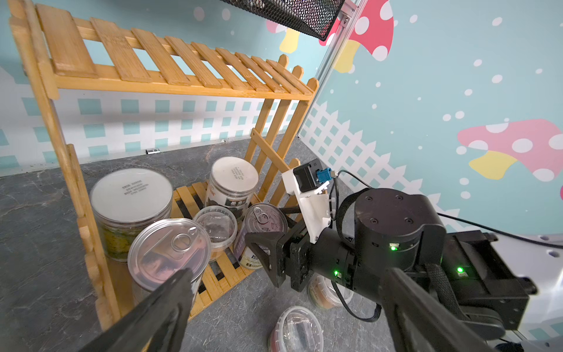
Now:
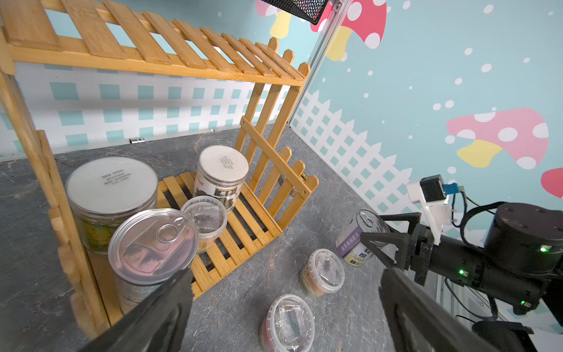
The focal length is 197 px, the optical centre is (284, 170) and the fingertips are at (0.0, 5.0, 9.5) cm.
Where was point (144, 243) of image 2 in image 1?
[160, 251]
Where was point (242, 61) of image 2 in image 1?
[254, 78]
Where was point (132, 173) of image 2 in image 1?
[150, 184]
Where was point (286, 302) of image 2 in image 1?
[295, 314]
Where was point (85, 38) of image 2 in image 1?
[117, 65]
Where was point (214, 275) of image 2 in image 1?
[224, 284]
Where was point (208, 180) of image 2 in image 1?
[220, 190]
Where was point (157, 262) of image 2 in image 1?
[171, 270]
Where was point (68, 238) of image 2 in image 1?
[92, 246]
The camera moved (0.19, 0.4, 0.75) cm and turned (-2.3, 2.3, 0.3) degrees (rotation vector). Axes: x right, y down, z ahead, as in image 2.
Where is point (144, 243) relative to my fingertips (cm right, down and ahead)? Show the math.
Match in image 1: (160, 251)
Lens distortion: small
With the camera's turn undone = (160, 251) rotated by (2.3, -2.3, -0.3) degrees = (151, 245)
Disparity in x = 151 - 144 = 7 px, too small to triangulate
Estimated depth ~ 19.1 cm
Right of the camera ~ -13.6 cm
Down from the camera ~ 6.6 cm
From the fingertips = (right, down, depth) - fingertips = (-13.6, 6.6, 19.1) - (0.0, 5.0, 9.5) = (-13.6, 1.6, 9.6) cm
If I closed now, would that point be between the fingertips? no
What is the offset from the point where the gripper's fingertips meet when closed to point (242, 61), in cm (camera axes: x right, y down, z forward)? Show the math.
Match in image 1: (254, 78)
Lens distortion: small
With the camera's turn undone = (254, 78) rotated by (2.3, -2.3, -0.3) degrees = (245, 68)
Disparity in y = 68 - 61 = 7 px, too small to triangulate
Estimated depth ~ 23.3 cm
Right of the camera ~ -4.9 cm
Down from the camera ~ -12.1 cm
From the fingertips = (right, down, depth) - fingertips = (-4.9, -12.1, 23.3) - (0.0, 5.0, 9.5) = (-4.9, -17.1, 13.8) cm
If I closed now, would that point be between the fingertips? no
